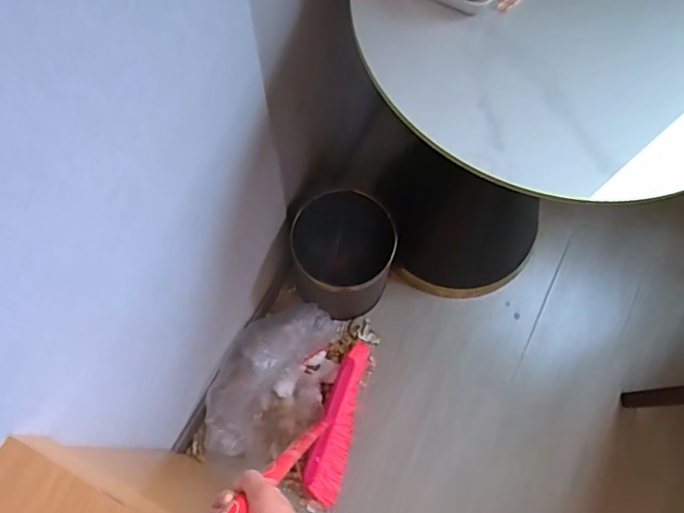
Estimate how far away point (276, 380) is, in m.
1.092
